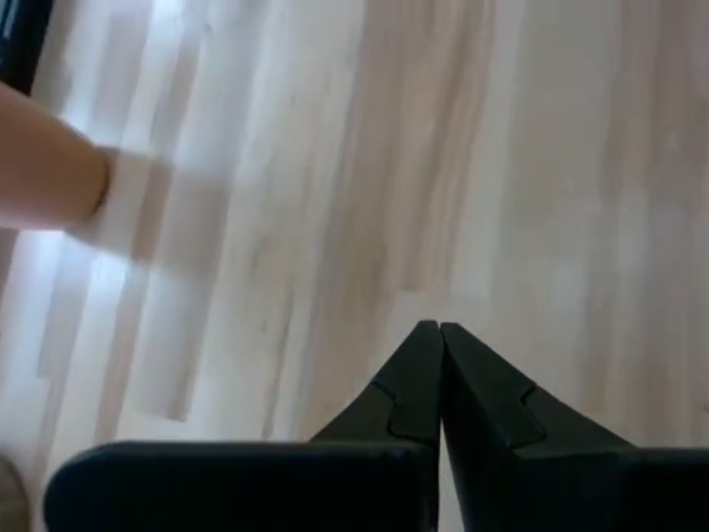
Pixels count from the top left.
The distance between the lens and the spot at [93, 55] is 32 centimeters.
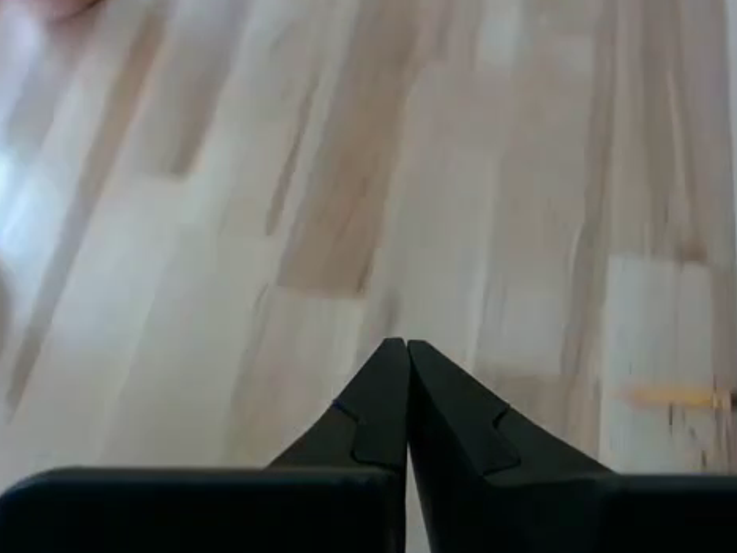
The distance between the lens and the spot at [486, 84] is 23 centimeters.
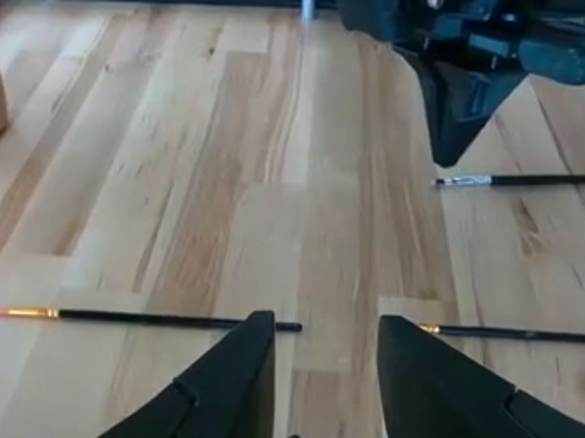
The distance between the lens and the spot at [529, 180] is 38 centimeters.
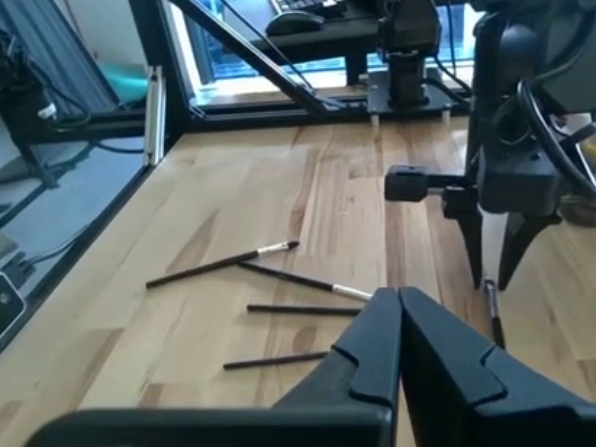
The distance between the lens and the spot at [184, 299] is 43 centimeters.
